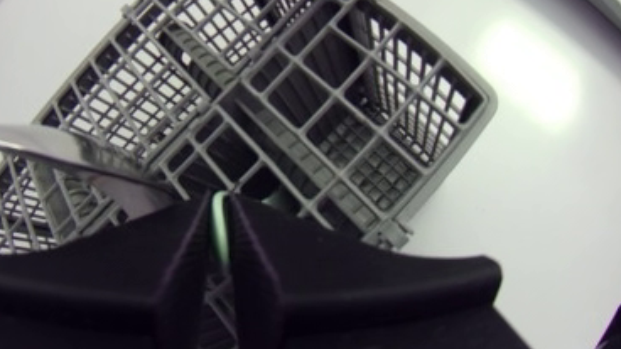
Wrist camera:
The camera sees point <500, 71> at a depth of 22 centimetres.
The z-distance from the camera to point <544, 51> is 22 centimetres.
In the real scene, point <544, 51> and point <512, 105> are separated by 5 centimetres, point to point.
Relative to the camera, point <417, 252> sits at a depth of 22 centimetres.
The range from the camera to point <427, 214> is 22 centimetres.
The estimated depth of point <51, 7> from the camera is 36 centimetres.
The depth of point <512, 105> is 22 centimetres.
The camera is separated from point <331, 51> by 13 centimetres.
